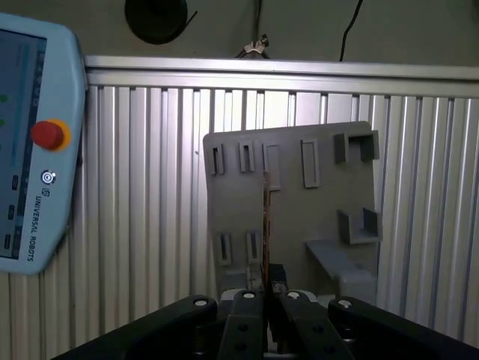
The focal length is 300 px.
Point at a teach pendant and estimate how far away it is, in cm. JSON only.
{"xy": [34, 150], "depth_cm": 33.6}
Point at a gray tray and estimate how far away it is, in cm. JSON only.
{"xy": [299, 202], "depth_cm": 36.7}
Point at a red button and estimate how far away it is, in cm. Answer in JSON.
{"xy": [49, 136], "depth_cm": 31.8}
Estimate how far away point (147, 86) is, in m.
0.365
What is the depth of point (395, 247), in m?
0.380
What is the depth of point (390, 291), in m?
0.384
